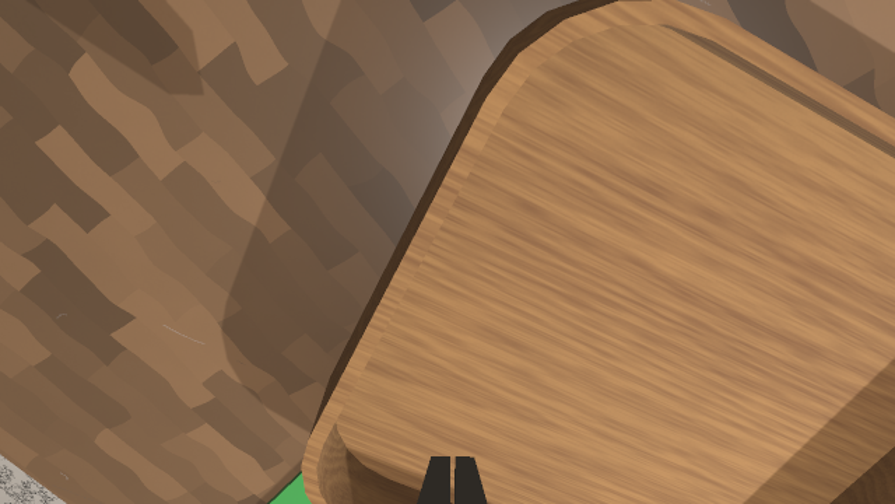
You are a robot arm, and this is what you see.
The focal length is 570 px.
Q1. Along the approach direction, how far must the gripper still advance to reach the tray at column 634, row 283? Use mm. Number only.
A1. 77

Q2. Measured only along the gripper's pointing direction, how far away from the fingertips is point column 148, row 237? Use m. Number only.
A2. 0.086

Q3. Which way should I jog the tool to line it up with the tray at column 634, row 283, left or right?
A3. right

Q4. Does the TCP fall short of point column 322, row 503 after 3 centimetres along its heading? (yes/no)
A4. yes

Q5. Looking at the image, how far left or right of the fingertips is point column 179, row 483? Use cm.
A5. 12.2 left

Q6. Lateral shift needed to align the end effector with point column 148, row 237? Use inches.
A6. 4.3 left

